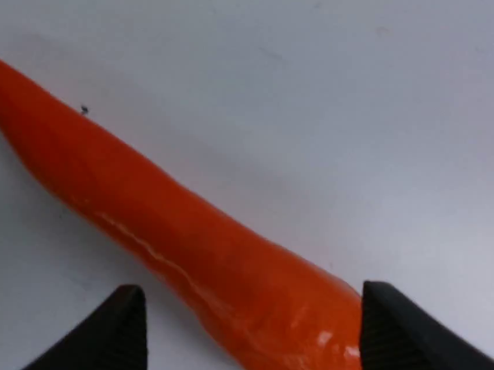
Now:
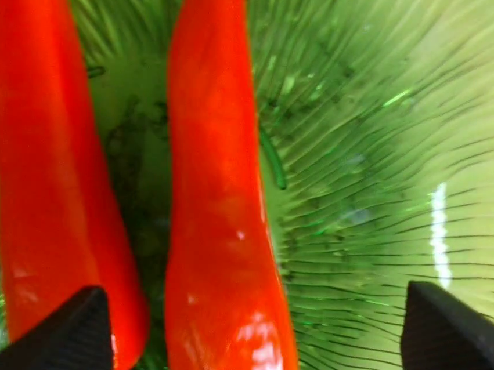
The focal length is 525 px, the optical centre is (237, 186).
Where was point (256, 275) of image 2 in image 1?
moved
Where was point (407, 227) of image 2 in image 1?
out of view
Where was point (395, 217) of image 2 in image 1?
out of view
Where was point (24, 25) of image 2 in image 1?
out of view
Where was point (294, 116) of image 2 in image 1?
out of view
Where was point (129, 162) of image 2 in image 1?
out of view
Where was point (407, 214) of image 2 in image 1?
out of view
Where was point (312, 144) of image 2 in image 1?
out of view
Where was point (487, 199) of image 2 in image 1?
out of view
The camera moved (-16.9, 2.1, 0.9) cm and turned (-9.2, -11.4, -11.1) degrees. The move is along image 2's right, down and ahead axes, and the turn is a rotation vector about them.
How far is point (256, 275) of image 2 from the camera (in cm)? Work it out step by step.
Match in image 1: it moved, so can't triangulate
Depth by eye ≈ 14.8 cm
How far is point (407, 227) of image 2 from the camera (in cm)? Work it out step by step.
Match in image 1: out of view, so can't triangulate
Depth by eye ≈ 17.8 cm
